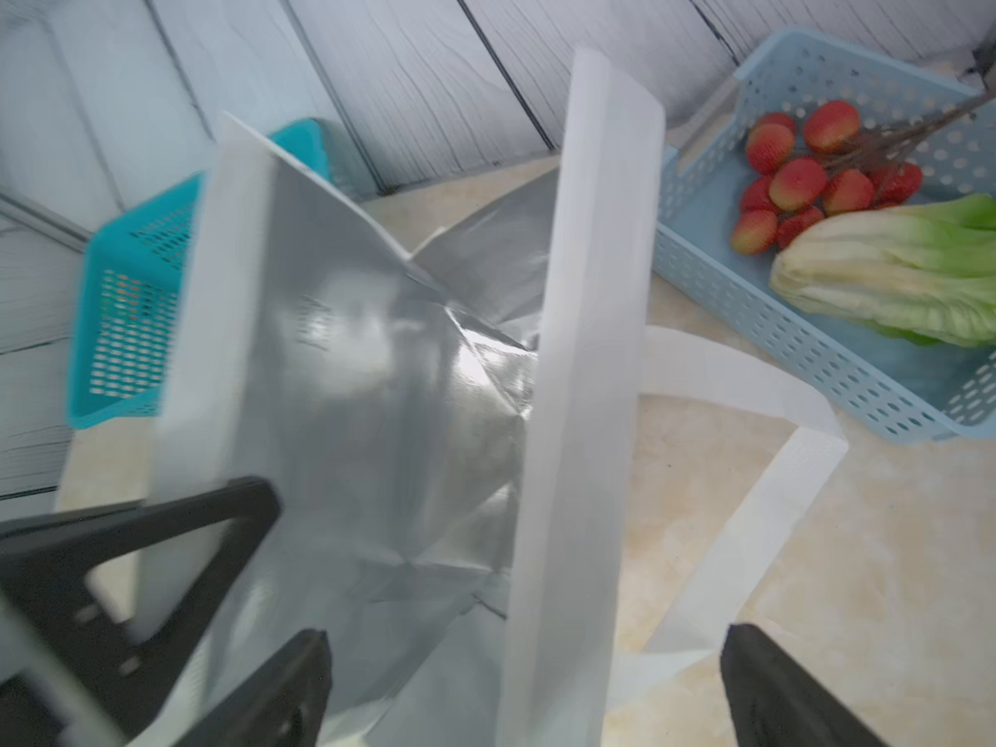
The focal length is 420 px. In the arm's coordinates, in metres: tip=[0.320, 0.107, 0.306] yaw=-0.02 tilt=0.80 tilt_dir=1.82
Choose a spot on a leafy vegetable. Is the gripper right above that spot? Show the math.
Leafy vegetable: pixel (958, 271)
Where the gripper would land: (612, 562)
Error right in the image: about 0.248 m
Error up in the image: about 0.185 m
Image right, in the arm's axes = (cos(yaw), sin(yaw)) = (cos(-0.02), sin(-0.02)) = (1.000, -0.020)
Image up, in the arm's axes = (-sin(yaw), cos(yaw)) = (0.020, 1.000)
Move = error right * image right + error up * image up = 0.248 * (1.000, -0.020) + 0.185 * (0.020, 1.000) = (0.252, 0.180) m
Goal = tip + move = (0.320, 0.107) + (0.252, 0.180) = (0.572, 0.287) m
Length of the move = sqrt(0.252^2 + 0.180^2) = 0.310 m
Lined up (within 0.02 m)? 0.310 >= 0.02, so no
